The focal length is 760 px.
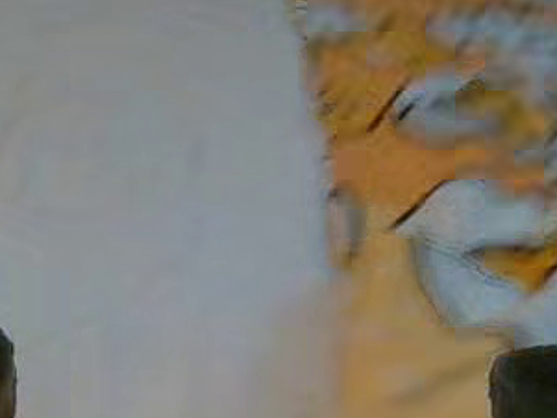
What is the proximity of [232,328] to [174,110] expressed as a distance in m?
0.310

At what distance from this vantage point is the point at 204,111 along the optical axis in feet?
2.144

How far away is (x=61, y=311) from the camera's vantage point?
0.386m

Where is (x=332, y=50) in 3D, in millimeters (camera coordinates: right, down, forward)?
(53, -161, 809)

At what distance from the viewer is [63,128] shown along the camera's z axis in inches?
23.64

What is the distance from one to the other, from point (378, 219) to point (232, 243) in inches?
3.77

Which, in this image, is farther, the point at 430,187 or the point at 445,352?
the point at 430,187

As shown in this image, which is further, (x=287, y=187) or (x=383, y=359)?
(x=287, y=187)

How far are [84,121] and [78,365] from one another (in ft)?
1.029

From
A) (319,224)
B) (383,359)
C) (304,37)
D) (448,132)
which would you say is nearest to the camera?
(383,359)

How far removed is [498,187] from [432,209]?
0.058 meters

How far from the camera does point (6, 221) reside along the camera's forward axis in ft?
1.525

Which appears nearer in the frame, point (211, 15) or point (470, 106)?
point (470, 106)

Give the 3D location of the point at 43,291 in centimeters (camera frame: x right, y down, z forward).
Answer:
(-12.9, 4.5, 40.0)

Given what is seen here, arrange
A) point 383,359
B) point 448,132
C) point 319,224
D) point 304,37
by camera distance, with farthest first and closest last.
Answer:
point 304,37 → point 448,132 → point 319,224 → point 383,359

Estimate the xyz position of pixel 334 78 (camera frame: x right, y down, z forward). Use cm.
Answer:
(5.0, -11.9, 72.9)

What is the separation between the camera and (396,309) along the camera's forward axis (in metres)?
0.326

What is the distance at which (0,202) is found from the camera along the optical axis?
0.486 meters

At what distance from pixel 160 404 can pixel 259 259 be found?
0.139 m

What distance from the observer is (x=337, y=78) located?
72.9 cm

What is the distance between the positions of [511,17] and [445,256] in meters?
0.696

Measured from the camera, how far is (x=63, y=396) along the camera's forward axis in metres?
0.329

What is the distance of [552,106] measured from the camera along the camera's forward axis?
0.692 m
